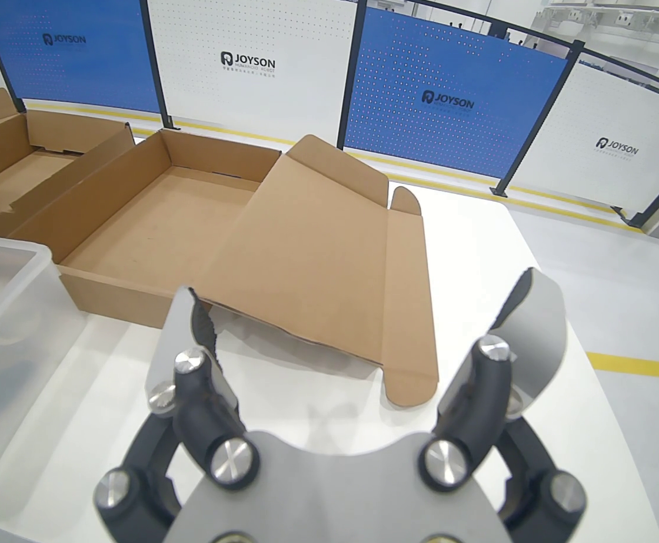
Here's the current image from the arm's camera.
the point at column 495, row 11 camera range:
2.2 m
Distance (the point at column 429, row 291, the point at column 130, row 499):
0.4 m
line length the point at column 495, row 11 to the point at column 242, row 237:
3.3 m
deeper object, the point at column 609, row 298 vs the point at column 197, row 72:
The point at column 197, row 72
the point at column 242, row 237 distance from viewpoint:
0.3 m
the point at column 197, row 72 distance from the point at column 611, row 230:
3.6 m
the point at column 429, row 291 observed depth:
0.4 m
